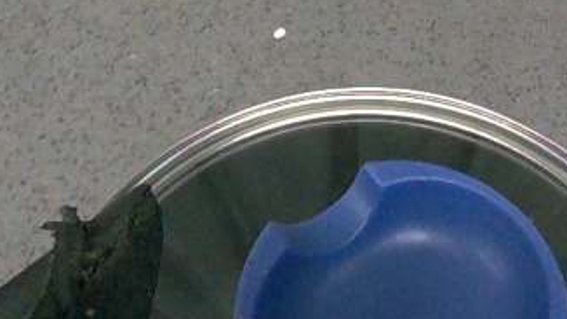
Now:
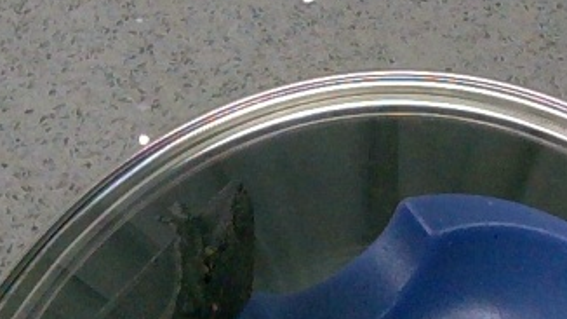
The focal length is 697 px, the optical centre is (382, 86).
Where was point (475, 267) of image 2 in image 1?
[405, 206]
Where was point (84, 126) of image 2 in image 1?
[90, 147]
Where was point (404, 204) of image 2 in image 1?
[363, 168]
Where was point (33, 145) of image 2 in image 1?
[47, 165]
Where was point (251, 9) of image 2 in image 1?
[229, 44]
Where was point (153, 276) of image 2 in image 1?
on the gripper
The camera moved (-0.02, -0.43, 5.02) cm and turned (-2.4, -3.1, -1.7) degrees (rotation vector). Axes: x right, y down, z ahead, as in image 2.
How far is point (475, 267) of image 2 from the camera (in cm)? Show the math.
Same point in image 1: (405, 206)
Lens distortion: small
Corrected for the turn = (405, 206) rotated by (2.4, 3.1, 1.7) degrees = (439, 178)
Disparity in y = 178 - 267 = -89 px
Pixels from centre = 178 - 86 = 92 px
Depth = (focal length * move down - pixels from centre * move ahead) / disparity = (697 * (-0.43) - 92 * 5.02) / (-89) = (-299.71 - 461.84) / (-89) = -761.55 / (-89) = 8.6 cm
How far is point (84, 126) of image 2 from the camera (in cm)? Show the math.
Same point in image 1: (90, 147)
Lens distortion: small
Corrected for the turn = (90, 147) rotated by (2.4, 3.1, 1.7) degrees = (133, 109)
Disparity in x = 133 - 84 = 49 px
Pixels from centre = 133 - 382 = -249 px
Depth = (focal length * move right - pixels from centre * move ahead) / disparity = (697 * (-0.02) - (-249) * 5.02) / 49 = (-13.94 - (-1249.98)) / 49 = 1236.04 / 49 = 25.2 cm
